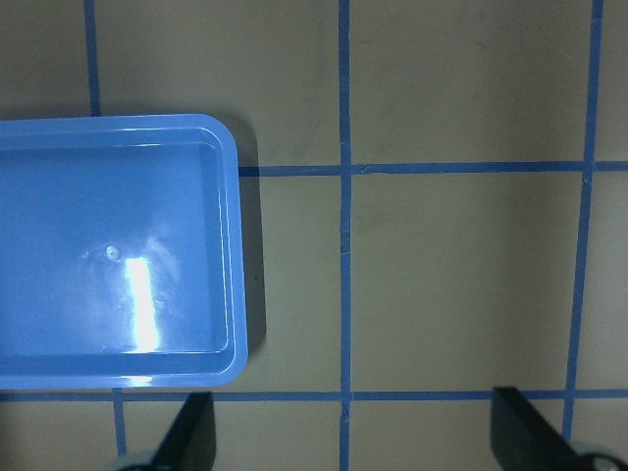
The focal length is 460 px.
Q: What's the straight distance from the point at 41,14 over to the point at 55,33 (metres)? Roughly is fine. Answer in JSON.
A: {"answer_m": 0.02}
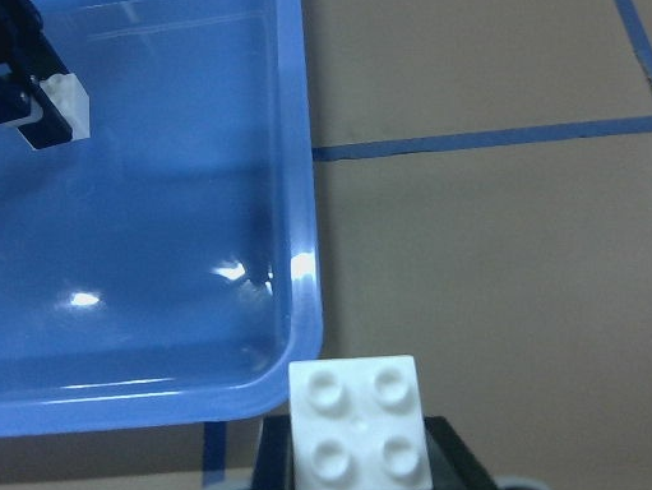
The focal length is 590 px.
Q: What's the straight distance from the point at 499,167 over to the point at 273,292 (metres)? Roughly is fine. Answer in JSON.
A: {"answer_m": 0.13}
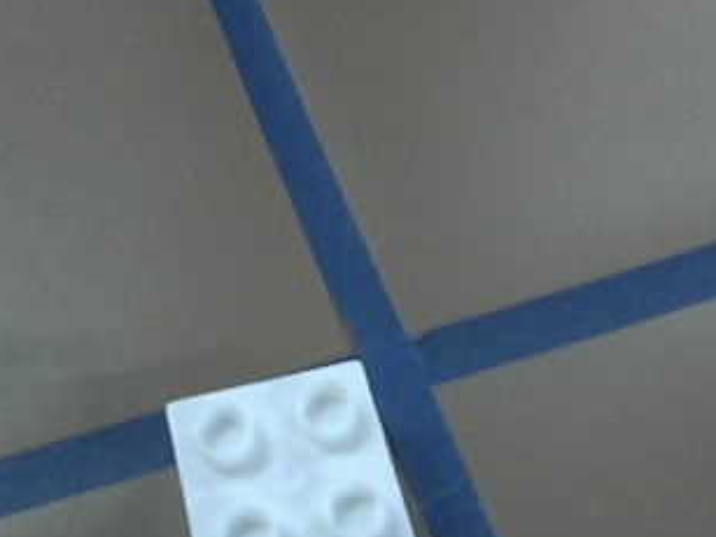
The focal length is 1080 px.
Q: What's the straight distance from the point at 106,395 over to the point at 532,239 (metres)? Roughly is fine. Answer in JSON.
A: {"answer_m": 0.09}
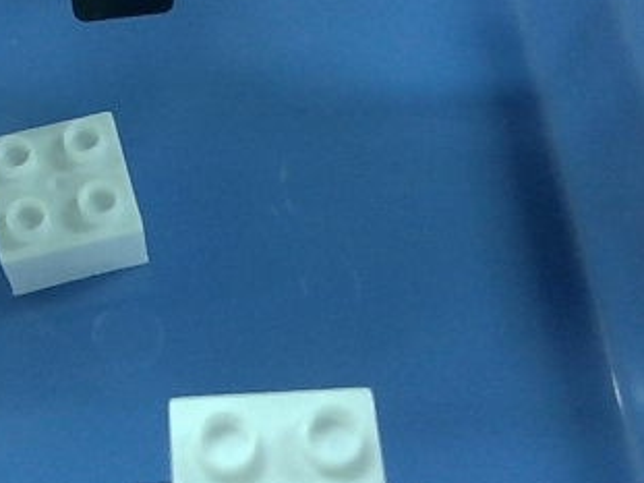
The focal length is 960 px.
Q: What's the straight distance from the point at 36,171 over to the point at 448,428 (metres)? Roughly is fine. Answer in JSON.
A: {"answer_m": 0.11}
